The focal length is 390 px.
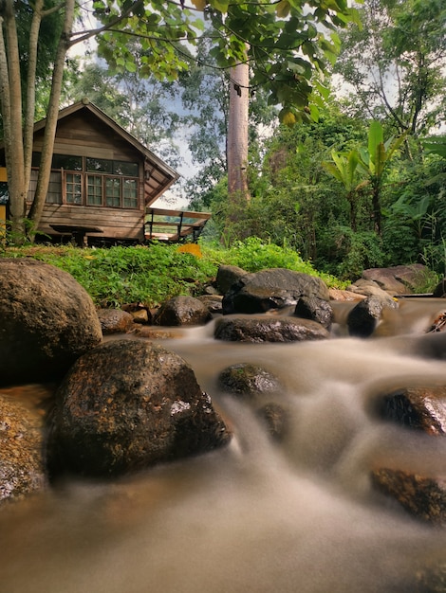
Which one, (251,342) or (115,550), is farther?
(251,342)

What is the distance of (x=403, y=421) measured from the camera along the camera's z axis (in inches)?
90.3

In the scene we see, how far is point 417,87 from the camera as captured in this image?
16188 mm

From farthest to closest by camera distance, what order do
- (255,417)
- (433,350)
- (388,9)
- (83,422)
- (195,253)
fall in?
(388,9) → (195,253) → (433,350) → (255,417) → (83,422)

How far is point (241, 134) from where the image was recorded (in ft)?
40.0

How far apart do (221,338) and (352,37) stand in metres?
19.8

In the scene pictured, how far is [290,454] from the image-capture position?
2311 millimetres

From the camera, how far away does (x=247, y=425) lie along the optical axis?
2.45 meters

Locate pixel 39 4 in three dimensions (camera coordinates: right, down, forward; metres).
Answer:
(-4.34, -6.92, 9.23)

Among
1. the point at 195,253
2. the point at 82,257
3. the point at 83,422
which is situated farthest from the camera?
the point at 195,253

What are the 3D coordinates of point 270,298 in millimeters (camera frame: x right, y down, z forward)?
(680, 34, 5539)

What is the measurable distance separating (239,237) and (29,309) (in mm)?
9680

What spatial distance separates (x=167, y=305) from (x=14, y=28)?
7.58 metres

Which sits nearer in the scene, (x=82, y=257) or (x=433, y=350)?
(x=433, y=350)

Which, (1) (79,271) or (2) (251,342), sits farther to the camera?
(1) (79,271)

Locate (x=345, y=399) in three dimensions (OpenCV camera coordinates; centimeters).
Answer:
(87, 73, 278)

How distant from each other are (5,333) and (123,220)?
44.6 ft

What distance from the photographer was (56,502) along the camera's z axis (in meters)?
1.81

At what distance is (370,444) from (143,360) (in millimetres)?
1404

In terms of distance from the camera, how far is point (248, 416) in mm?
2518

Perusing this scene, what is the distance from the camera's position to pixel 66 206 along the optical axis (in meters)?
14.5

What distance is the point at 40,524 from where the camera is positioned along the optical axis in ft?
5.47

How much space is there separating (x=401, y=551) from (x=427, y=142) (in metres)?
11.0
